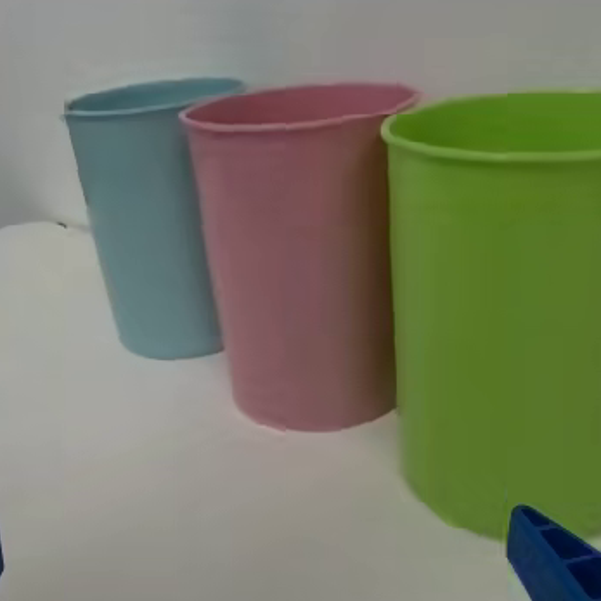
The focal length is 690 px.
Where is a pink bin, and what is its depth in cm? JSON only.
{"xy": [293, 210], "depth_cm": 42.1}
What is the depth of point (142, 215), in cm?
54.9
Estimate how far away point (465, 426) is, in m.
0.368
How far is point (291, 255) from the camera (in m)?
0.437
